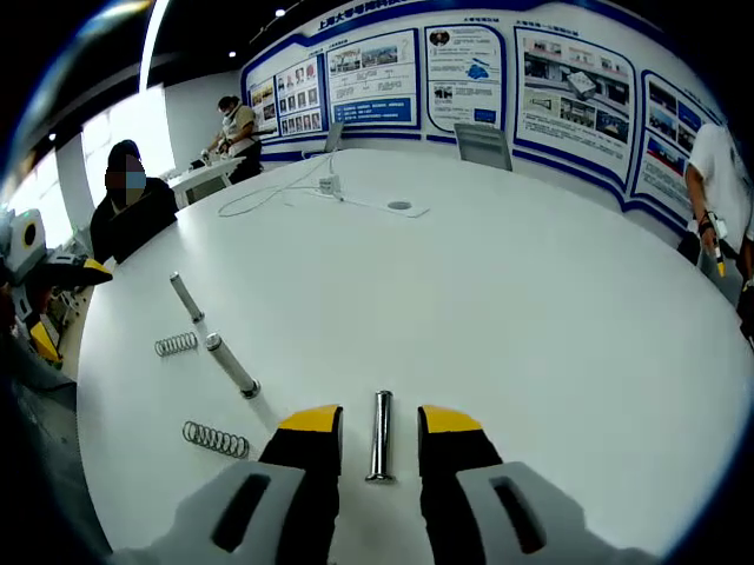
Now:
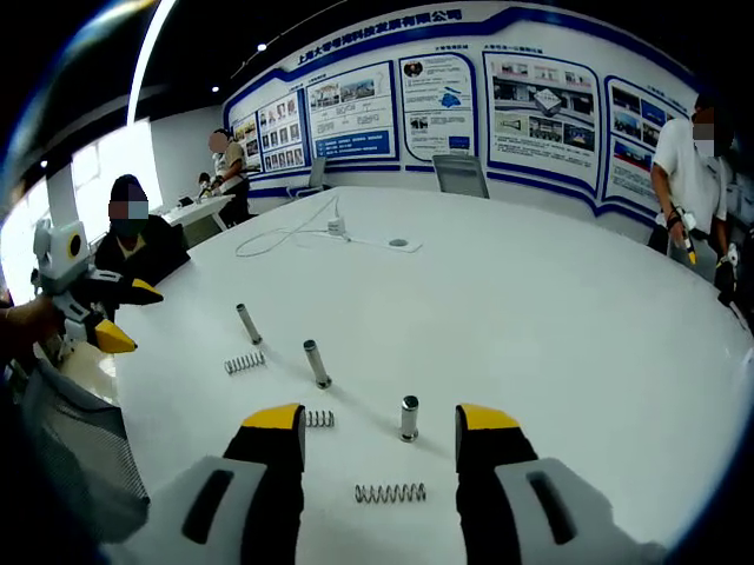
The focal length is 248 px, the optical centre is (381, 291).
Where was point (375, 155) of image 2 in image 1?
[395, 123]
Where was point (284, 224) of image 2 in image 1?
[279, 183]
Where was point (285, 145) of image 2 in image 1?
[303, 109]
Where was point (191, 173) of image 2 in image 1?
[205, 137]
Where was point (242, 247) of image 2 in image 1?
[226, 207]
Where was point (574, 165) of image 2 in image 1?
[604, 154]
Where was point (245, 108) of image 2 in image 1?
[263, 73]
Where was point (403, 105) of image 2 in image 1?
[427, 73]
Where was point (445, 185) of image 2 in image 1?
[467, 156]
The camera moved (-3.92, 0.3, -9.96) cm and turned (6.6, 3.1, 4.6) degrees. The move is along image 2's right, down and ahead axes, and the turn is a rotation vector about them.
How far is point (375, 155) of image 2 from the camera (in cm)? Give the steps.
Same point in image 1: (395, 123)
Lens distortion: too large to triangulate
Depth ≈ 226.2 cm
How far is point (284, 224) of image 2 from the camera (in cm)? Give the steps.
Same point in image 1: (279, 183)
Lens distortion: too large to triangulate
Depth ≈ 74.6 cm
